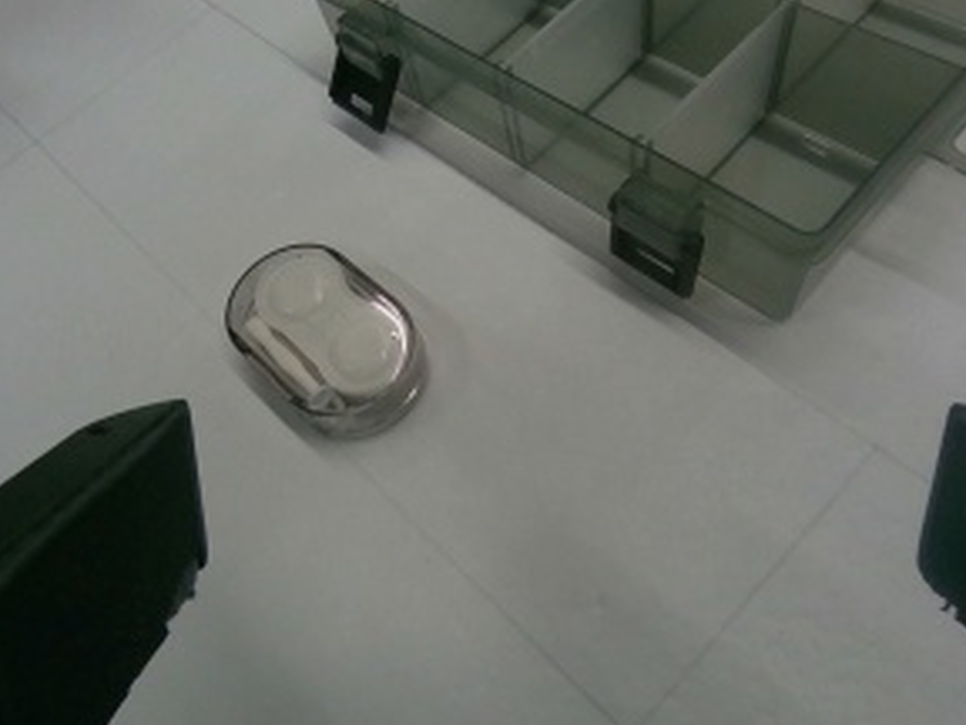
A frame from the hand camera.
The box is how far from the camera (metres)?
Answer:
0.20 meters.
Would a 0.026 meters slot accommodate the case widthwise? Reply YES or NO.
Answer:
NO.
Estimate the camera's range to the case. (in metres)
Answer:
0.20 meters.
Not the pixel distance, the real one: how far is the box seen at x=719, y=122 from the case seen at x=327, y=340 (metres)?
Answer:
0.13 meters.
